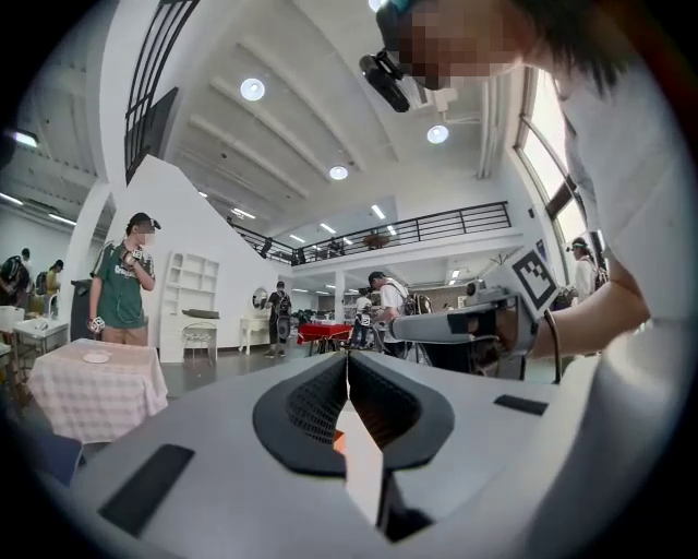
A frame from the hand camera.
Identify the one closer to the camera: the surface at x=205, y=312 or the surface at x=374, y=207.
the surface at x=205, y=312
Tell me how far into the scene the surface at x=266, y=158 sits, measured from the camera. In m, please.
4.12m
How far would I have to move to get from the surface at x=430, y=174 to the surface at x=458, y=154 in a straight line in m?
1.14m
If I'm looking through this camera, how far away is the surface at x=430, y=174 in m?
4.07m
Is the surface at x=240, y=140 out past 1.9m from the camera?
yes
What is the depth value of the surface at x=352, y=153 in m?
4.10m
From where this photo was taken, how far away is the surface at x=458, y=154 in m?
3.66m
